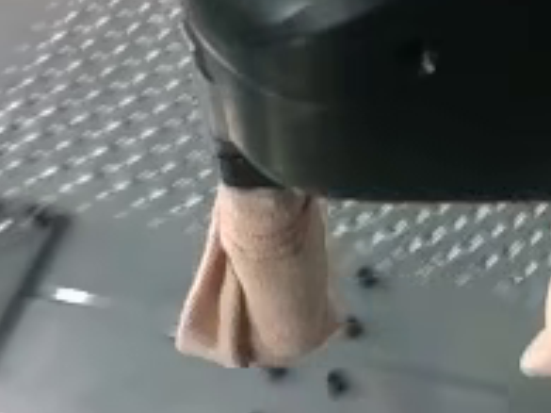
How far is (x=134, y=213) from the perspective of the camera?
46.1 centimetres

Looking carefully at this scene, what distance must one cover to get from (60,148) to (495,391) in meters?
0.271

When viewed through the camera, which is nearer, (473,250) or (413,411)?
(413,411)

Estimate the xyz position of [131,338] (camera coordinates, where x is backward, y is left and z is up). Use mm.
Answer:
(-413, 67, -62)

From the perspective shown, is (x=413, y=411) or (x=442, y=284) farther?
(x=442, y=284)

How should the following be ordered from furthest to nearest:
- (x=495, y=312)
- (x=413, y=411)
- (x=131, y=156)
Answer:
(x=131, y=156), (x=495, y=312), (x=413, y=411)

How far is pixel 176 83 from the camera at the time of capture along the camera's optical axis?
20.49 inches

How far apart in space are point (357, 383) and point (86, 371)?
0.124 meters

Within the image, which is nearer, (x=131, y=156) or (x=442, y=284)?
(x=442, y=284)

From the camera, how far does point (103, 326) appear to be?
41.9 cm

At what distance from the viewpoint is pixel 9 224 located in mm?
457

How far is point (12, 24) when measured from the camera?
0.562 meters

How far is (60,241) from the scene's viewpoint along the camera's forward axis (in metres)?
0.453

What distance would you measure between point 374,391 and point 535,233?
12.3 centimetres

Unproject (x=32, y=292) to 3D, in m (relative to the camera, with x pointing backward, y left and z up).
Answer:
(-0.434, 0.116, -0.042)

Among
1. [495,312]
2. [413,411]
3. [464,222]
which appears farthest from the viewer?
[464,222]

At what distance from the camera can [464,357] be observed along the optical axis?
1.272 ft

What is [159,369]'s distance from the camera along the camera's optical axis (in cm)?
40.1

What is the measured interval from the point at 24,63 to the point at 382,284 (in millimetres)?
260

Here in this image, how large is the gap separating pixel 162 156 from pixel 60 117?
6.7 cm

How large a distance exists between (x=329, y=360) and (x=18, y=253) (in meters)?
0.165

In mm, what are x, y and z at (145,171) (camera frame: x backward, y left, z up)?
(-479, 69, 18)

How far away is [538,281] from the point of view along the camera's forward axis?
410 mm
